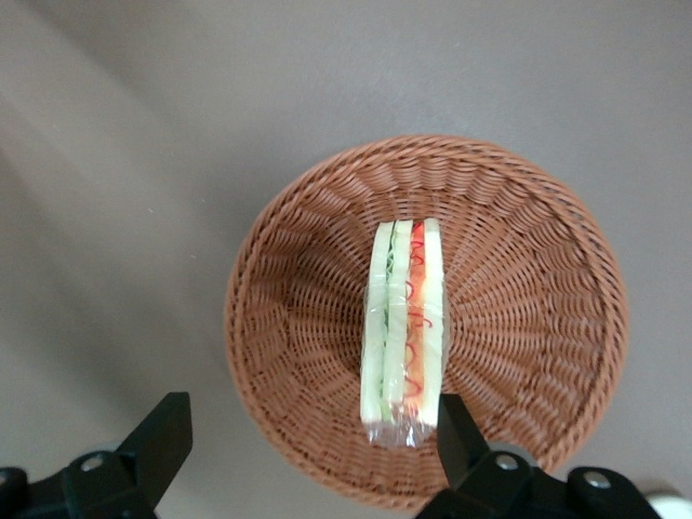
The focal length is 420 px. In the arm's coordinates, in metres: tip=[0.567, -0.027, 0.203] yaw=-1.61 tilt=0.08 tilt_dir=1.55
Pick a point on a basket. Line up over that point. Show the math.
Basket: pixel (291, 324)
Going straight down, the gripper lands at: (352, 290)
Offset right in the image ≈ -0.053 m
Offset up in the image ≈ -0.031 m
Image right, in the arm's axes = (cos(yaw), sin(yaw)) = (cos(-1.61), sin(-1.61)) = (-0.039, -0.999)
Image up, in the arm's axes = (-sin(yaw), cos(yaw)) = (0.999, -0.039)
Move = offset right · image right + offset up · image up = -0.053 · (-0.039, -0.999) + (-0.031) · (0.999, -0.039) = (-0.029, 0.054) m
New position = tip + move = (0.567, -0.027) + (-0.029, 0.054) = (0.538, 0.027) m
Length of the move = √((-0.029)² + 0.054²) = 0.061 m
Lined up already (within 0.02 m)? 0.061 ≥ 0.02, so no
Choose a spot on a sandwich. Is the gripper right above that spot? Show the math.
Sandwich: pixel (407, 324)
Going straight down, the gripper lands at: (352, 290)
Offset right in the image ≈ 0.041 m
Offset up in the image ≈ -0.003 m
Image right, in the arm's axes = (cos(yaw), sin(yaw)) = (cos(-1.61), sin(-1.61)) = (-0.039, -0.999)
Image up, in the arm's axes = (-sin(yaw), cos(yaw)) = (0.999, -0.039)
Move = offset right · image right + offset up · image up = 0.041 · (-0.039, -0.999) + (-0.003) · (0.999, -0.039) = (-0.005, -0.041) m
New position = tip + move = (0.567, -0.027) + (-0.005, -0.041) = (0.562, -0.068) m
Length of the move = √((-0.005)² + (-0.041)²) = 0.041 m
Lined up (within 0.02 m)? 0.041 ≥ 0.02, so no
